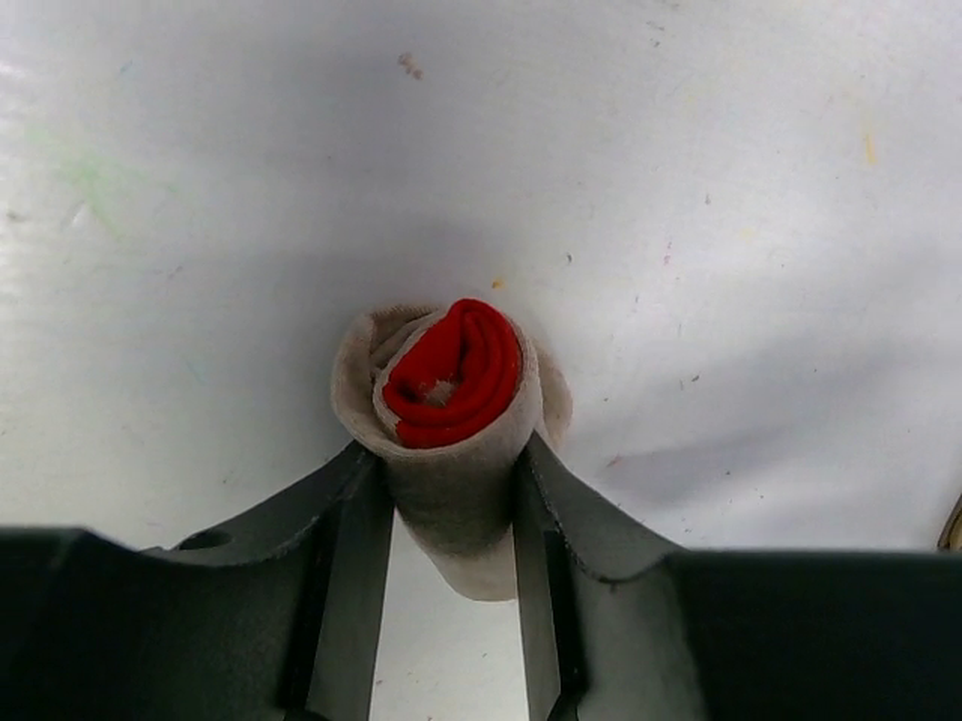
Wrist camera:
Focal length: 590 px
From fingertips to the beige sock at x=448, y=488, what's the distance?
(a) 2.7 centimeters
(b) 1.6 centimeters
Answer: a
